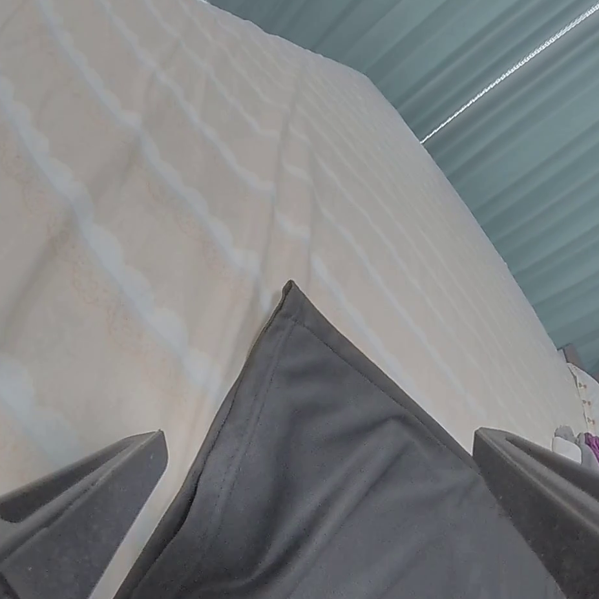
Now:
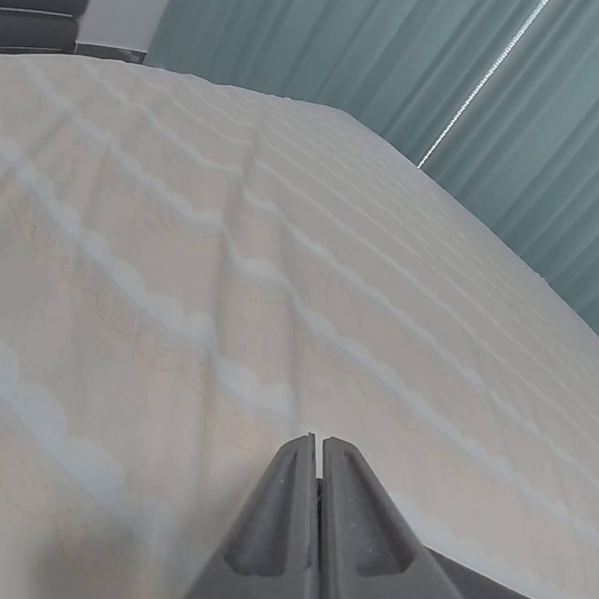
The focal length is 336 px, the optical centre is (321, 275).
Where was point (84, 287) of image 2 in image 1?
[209, 152]
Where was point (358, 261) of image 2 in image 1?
[355, 189]
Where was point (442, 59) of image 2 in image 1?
[466, 50]
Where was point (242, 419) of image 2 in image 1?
[285, 236]
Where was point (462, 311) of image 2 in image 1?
[420, 247]
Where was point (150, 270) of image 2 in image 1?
[240, 154]
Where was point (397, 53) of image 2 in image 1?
[427, 34]
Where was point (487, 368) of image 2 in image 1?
[428, 285]
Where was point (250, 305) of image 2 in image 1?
[291, 189]
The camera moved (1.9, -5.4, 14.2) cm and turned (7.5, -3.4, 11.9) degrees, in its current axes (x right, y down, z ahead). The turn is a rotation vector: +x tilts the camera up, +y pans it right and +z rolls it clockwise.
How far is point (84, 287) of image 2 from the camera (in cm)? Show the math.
Same point in image 1: (209, 152)
Lens distortion: too large to triangulate
Depth ≈ 14.0 cm
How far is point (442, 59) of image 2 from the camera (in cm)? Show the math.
Same point in image 1: (466, 50)
Lens distortion: too large to triangulate
Depth ≈ 114.6 cm
